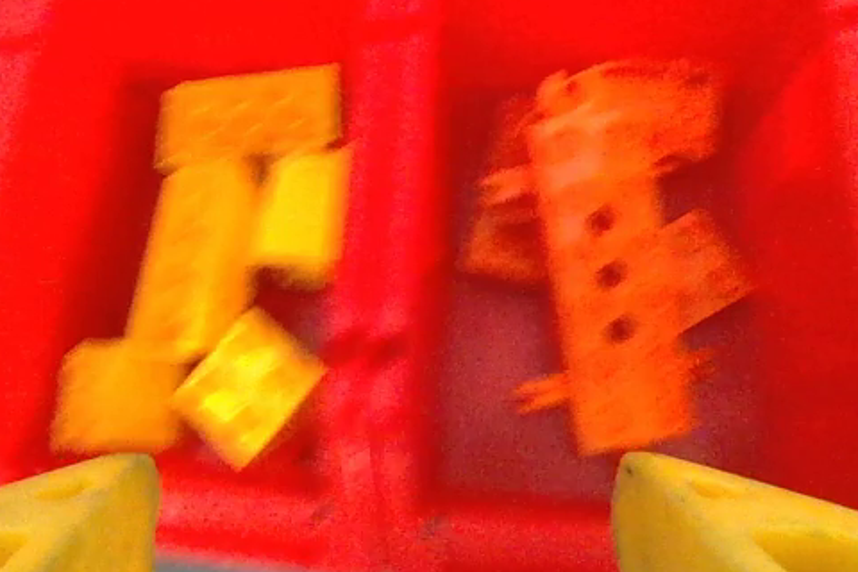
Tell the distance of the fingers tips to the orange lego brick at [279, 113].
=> 17.9 centimeters
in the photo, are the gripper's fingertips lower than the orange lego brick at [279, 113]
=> yes
